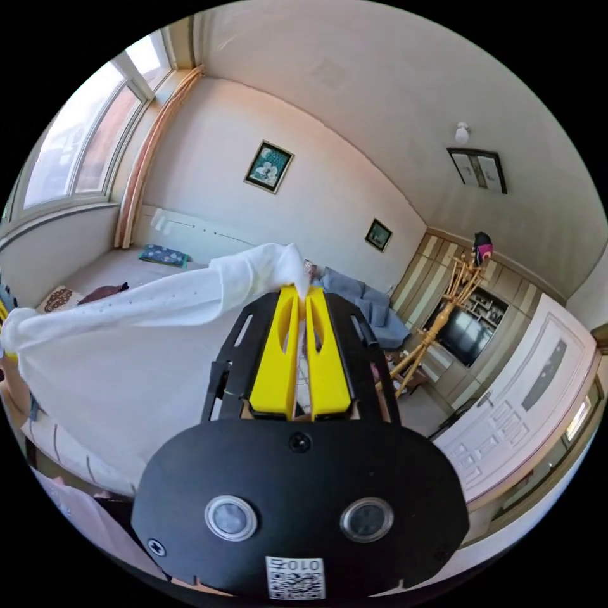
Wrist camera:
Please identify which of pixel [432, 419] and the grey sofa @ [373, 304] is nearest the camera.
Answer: pixel [432, 419]
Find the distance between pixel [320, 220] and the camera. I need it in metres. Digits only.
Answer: 2.36
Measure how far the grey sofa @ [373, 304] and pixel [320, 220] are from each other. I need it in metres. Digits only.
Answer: 1.68
